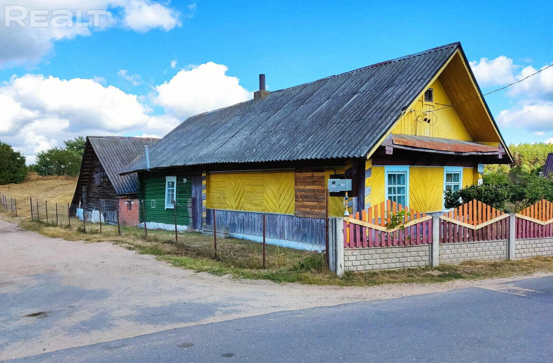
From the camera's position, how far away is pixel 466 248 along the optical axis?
30.8 ft

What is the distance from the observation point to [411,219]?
346 inches

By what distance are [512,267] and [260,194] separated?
25.5ft

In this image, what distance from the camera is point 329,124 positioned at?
1261 centimetres

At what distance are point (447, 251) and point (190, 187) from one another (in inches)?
447

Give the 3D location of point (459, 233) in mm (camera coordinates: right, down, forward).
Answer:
(4315, 1233, 9352)

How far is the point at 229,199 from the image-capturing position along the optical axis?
50.2ft

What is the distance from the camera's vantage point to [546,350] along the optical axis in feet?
15.1

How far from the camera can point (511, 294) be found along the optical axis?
278 inches

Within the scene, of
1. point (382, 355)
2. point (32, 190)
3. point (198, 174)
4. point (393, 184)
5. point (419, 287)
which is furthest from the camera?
point (32, 190)

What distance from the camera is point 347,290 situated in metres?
7.30

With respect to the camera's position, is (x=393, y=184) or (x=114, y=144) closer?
(x=393, y=184)

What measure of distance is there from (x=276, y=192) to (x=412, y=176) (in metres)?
4.40

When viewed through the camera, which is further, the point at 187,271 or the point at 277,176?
the point at 277,176

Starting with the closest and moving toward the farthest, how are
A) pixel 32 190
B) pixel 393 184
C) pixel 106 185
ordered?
pixel 393 184, pixel 106 185, pixel 32 190

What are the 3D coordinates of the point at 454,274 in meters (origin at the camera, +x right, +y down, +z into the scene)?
(3.84, 1.99, 8.52)

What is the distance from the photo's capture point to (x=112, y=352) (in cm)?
468

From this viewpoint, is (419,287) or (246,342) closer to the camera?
(246,342)

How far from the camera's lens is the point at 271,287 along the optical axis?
771 cm

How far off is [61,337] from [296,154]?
7.87m

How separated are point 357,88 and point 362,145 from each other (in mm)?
4985

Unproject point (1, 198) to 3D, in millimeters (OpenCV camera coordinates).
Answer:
(-26706, 1676, 38406)

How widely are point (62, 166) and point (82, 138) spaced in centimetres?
1366
